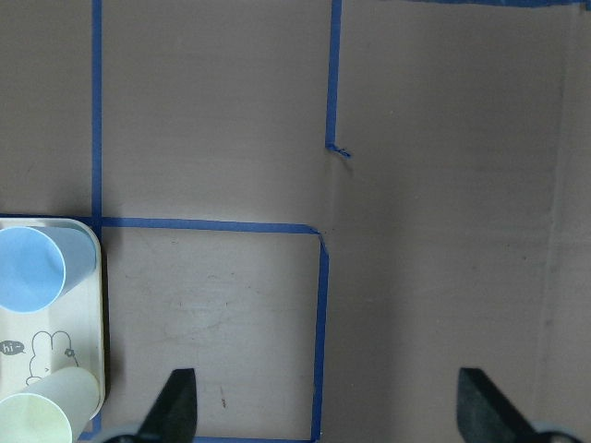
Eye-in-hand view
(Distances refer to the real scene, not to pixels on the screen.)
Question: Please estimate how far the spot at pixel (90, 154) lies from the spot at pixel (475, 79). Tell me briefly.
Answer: Best guess: 0.403 meters.

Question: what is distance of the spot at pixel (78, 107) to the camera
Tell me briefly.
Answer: The camera is 0.438 meters from the spot at pixel (78, 107).

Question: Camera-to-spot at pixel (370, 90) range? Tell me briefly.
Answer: The depth is 0.437 meters.

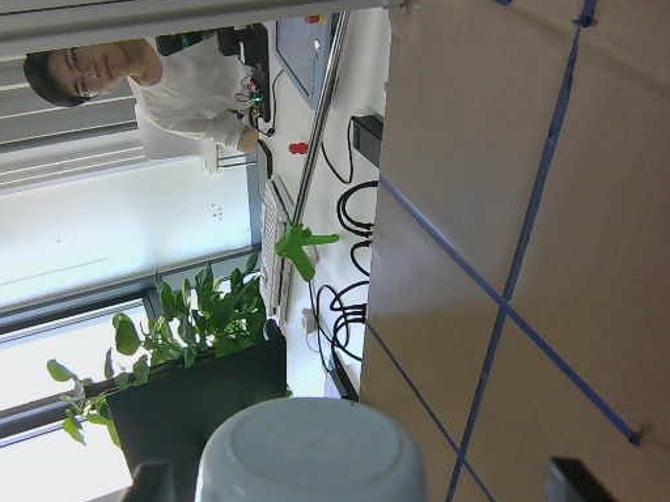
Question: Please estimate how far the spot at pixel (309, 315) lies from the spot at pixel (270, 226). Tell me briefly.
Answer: Best guess: 0.222 meters.

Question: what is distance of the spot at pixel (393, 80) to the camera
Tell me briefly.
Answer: The camera is 0.640 meters from the spot at pixel (393, 80).

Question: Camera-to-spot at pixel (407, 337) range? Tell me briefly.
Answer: The depth is 0.763 meters.

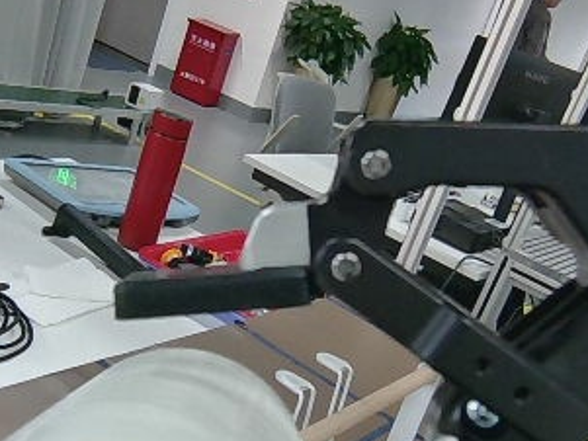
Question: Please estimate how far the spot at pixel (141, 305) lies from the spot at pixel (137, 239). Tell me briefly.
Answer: Best guess: 1.276 meters.

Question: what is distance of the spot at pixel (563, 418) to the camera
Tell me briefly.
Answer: The camera is 0.161 meters from the spot at pixel (563, 418).

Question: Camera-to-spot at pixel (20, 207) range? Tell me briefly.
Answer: The depth is 1.430 meters.

